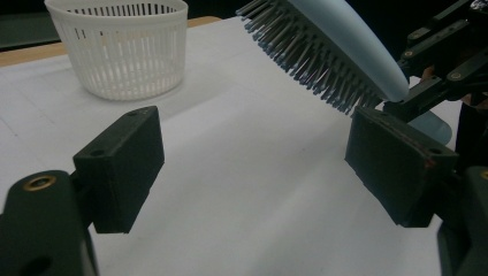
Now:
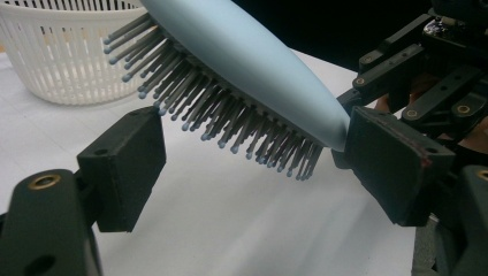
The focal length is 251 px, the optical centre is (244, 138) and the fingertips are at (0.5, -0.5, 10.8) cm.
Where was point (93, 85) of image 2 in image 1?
[140, 82]
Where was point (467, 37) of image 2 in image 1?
out of view
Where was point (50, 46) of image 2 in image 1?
[105, 47]
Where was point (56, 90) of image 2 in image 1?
[109, 87]
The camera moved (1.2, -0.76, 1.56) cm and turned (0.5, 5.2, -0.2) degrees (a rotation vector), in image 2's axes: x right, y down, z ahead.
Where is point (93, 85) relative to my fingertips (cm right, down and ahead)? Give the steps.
In image 1: (140, 82)
Lens distortion: small
Corrected for the turn = (140, 82) rotated by (-0.5, -5.2, 0.2) degrees = (113, 82)
Parallax in x = 113 − 93 = 20 px
Pixels from centre = 113 − 244 = -131 px
Depth = (focal length × move right − pixels from centre × move ahead) / parallax = (251 × 1.2 − (-131) × 1.56) / 20 = (301.2 − (-204.36)) / 20 = 505.56 / 20 = 25.3 cm
Right of the camera ≈ -15.4 cm
Down from the camera ≈ -5.4 cm
Offset = (right, down, depth) − fingertips = (-15.4, -5.4, 25.3) − (0.5, -0.5, 10.8) = (-15.9, -4.9, 14.5) cm
If I closed now, would that point be between the fingertips? no
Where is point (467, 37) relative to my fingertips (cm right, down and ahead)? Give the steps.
In image 1: out of view, so can't triangulate
Depth ≈ 14.7 cm
Right of the camera ≈ 13.2 cm
Down from the camera ≈ -6.0 cm
Offset = (right, down, depth) − fingertips = (13.2, -6.0, 14.7) − (0.5, -0.5, 10.8) = (12.7, -5.5, 3.9) cm
If I closed now, would that point be between the fingertips? no
